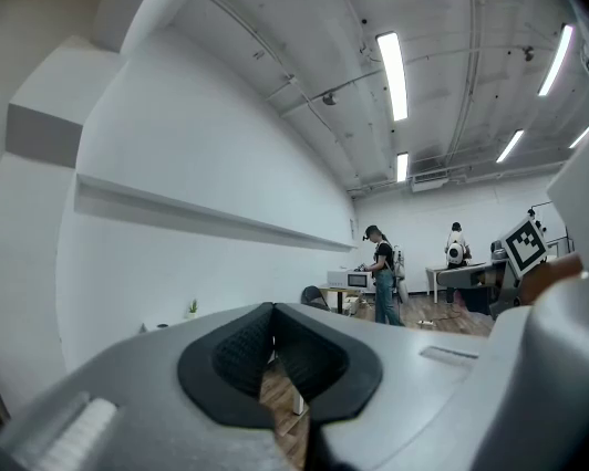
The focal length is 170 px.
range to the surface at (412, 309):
3.12 m
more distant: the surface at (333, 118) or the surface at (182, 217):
the surface at (333, 118)
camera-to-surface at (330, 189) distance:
3.33 m
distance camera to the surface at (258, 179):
1.46 m
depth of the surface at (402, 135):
2.86 m
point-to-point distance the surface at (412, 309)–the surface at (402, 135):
3.62 m
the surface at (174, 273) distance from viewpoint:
0.90 m
